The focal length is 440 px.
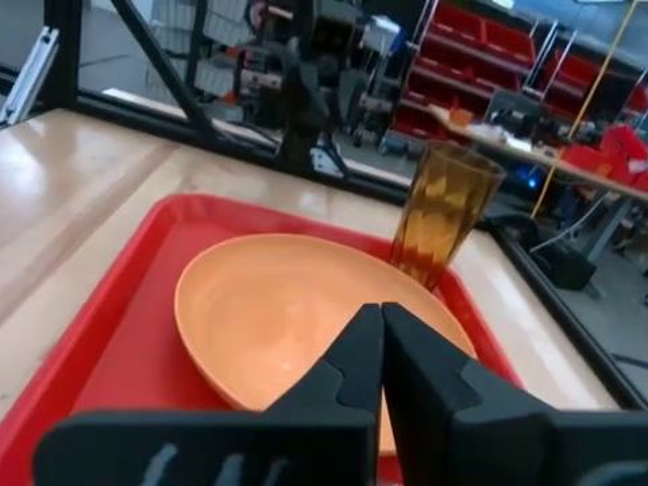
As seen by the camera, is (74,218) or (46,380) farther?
(74,218)

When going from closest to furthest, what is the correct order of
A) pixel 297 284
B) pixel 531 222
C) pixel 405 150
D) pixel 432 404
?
pixel 432 404 < pixel 297 284 < pixel 531 222 < pixel 405 150

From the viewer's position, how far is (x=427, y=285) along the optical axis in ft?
1.585

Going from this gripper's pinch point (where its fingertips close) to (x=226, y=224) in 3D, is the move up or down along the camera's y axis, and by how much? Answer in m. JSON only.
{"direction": "up", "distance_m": 0.039}

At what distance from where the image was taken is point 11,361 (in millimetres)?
266

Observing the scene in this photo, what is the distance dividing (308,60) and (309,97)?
50 millimetres

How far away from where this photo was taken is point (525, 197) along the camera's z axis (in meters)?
3.381

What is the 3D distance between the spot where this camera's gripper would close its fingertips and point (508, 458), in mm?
67

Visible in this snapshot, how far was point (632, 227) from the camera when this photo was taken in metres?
3.674

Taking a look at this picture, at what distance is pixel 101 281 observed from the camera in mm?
320

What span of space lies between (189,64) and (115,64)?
110.1 centimetres

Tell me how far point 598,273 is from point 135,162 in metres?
3.585

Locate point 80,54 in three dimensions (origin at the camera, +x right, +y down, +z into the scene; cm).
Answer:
(-34.5, -26.7, 62.3)

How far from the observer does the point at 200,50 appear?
252.4 centimetres

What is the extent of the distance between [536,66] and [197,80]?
2.905 m

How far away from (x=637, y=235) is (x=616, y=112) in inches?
43.23

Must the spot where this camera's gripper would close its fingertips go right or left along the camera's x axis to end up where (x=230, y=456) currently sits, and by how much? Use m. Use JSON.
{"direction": "left", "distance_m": 0.021}

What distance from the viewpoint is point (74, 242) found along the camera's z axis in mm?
385

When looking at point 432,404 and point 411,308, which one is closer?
point 432,404

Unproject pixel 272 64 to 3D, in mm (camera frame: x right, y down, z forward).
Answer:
(-53, -184, 450)

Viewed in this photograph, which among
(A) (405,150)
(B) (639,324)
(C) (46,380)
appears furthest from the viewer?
(A) (405,150)

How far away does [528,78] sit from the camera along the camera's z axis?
146.59 inches

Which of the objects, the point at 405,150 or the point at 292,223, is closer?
the point at 292,223

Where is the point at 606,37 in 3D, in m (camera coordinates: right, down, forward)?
(2.868, -2.089, 4.296)

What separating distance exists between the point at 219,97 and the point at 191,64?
0.878ft

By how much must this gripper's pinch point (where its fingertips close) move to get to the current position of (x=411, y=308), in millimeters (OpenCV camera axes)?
(70, 44, 306)

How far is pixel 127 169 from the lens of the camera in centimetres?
53.8
